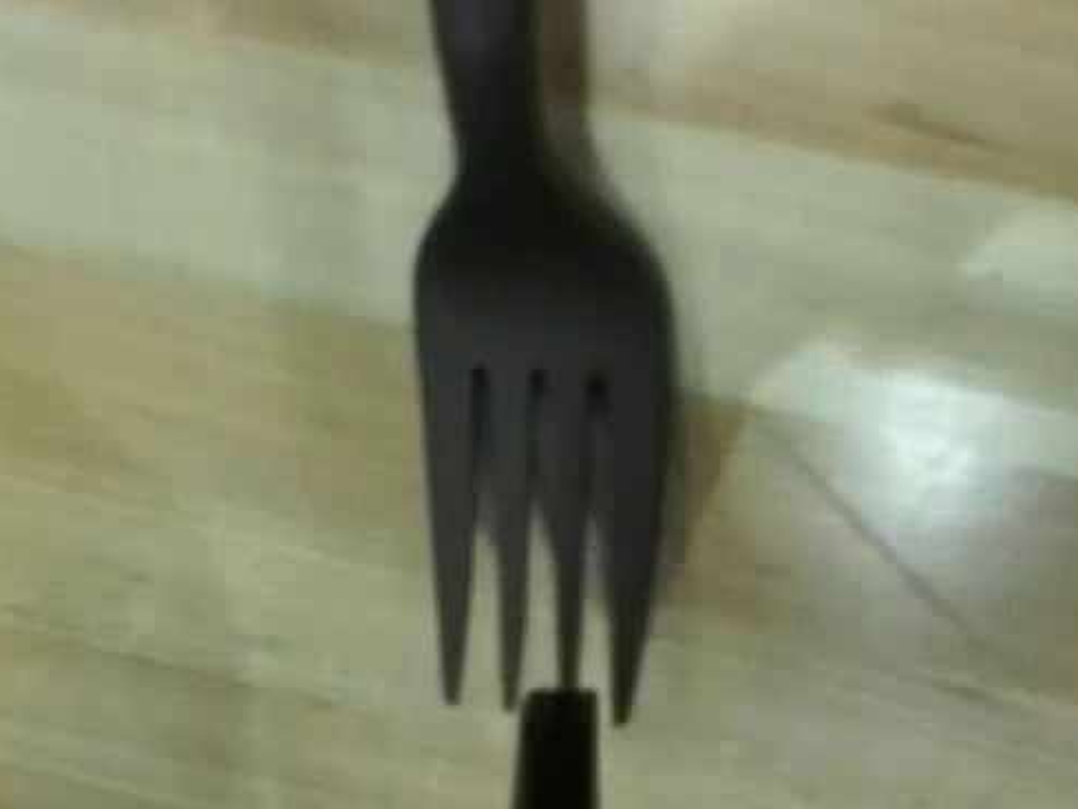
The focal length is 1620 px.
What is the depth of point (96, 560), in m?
0.19
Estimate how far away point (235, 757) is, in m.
0.21
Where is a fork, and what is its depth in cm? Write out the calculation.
Pixel: (540, 281)
Edges: (416, 275), (657, 266)
Size in pixels = sqrt((657 - 416)^2 + (275 - 266)^2) = 241 px
True size: about 2.2 cm
Distance from the camera = focal length * true size / size in pixels = 1620 * 2.2 / 241 = 14.8 cm
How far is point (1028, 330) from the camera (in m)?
0.15
